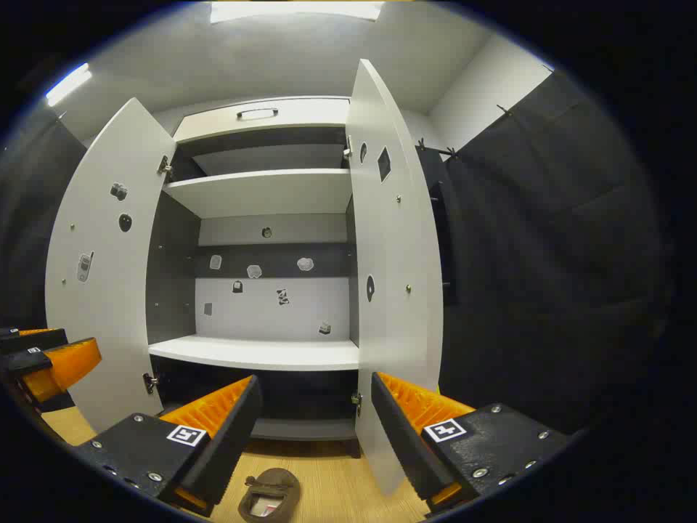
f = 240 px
far object the surface at (485, 200) vs the surface at (157, 195):
The surface at (485, 200)
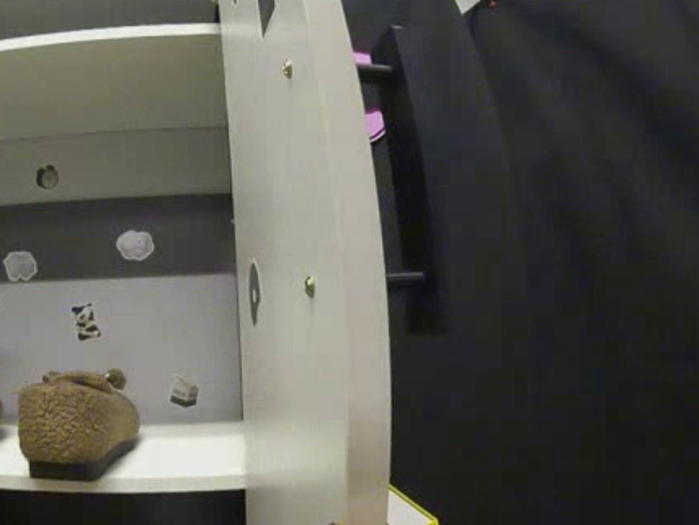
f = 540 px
far object the surface at (619, 218) vs the surface at (322, 139):
The surface at (619, 218)
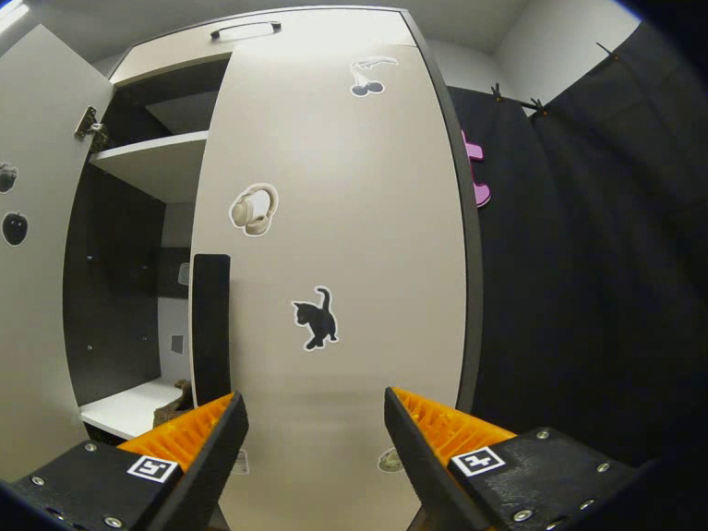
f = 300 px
far object the surface at (494, 321) vs the surface at (286, 329):
The surface at (494, 321)
